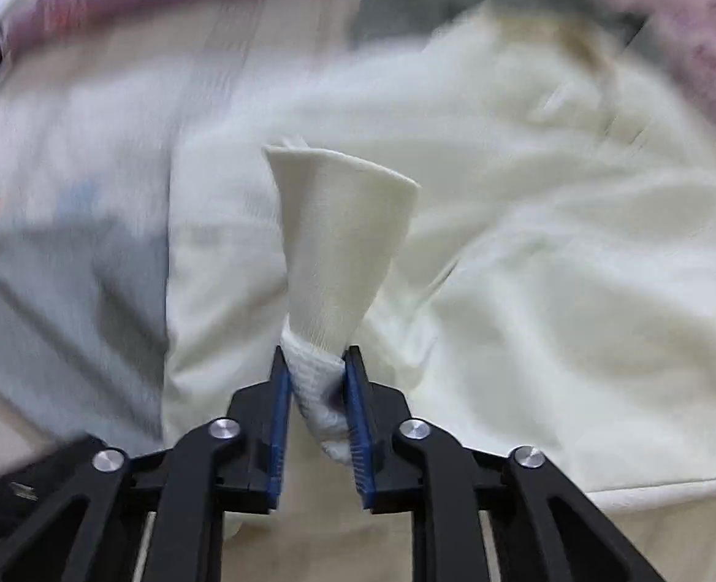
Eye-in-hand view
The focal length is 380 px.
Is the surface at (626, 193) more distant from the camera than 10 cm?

Yes.

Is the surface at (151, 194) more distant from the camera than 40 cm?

No.

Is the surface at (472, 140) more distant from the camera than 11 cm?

Yes.

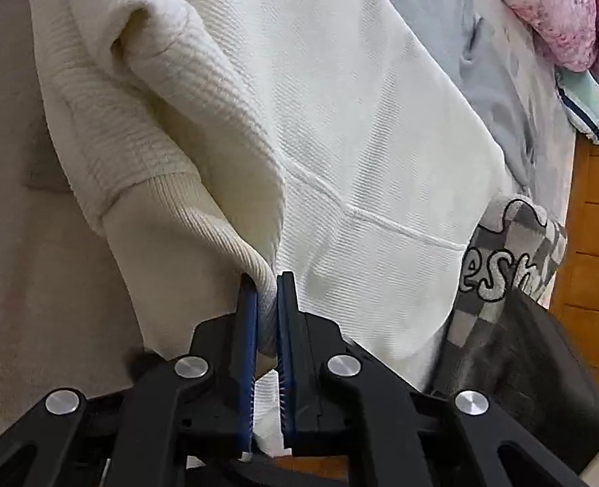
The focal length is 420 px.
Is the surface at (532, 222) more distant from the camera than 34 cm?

Yes.

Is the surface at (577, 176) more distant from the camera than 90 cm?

Yes.

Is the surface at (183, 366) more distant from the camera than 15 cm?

No.

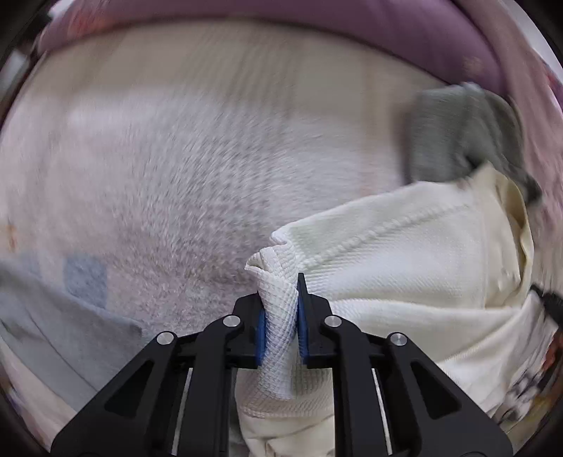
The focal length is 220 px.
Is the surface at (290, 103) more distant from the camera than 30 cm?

No.

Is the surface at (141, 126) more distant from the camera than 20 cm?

No.

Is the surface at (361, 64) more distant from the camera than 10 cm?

Yes.

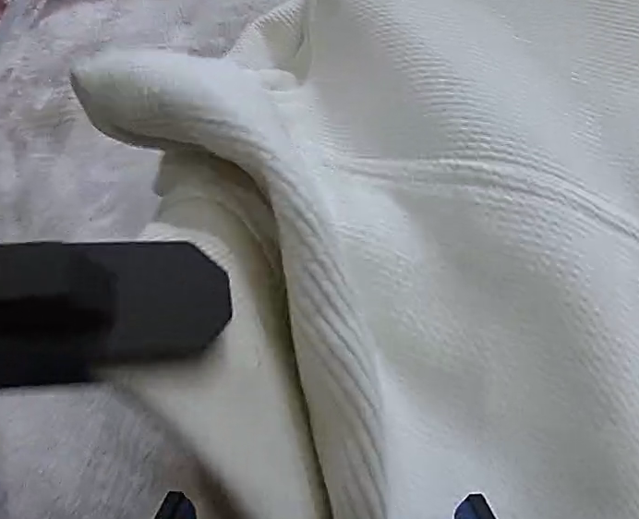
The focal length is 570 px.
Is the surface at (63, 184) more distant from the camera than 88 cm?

No.

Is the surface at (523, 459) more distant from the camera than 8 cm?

Yes.

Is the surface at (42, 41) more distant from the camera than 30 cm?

Yes.

